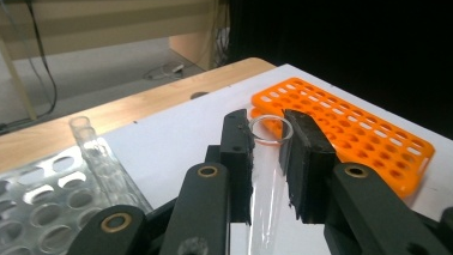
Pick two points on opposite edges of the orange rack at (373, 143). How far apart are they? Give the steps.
Physical size ≈ 24.2 cm
Opposite edges: (260, 92), (422, 173)
Size in pixels = √((422 − 260)² + (173 − 92)²) = 181 px
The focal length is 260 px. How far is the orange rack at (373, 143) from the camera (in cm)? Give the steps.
Distance = focal length × physical size ÷ size in pixels = 260 × 24.2 ÷ 181 = 34.8 cm
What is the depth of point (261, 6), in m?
1.383
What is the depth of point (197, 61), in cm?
202.8
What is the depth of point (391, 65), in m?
1.006
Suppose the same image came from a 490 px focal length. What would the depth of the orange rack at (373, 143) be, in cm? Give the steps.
Distance = focal length × physical size ÷ size in pixels = 490 × 24.2 ÷ 181 = 65.5 cm
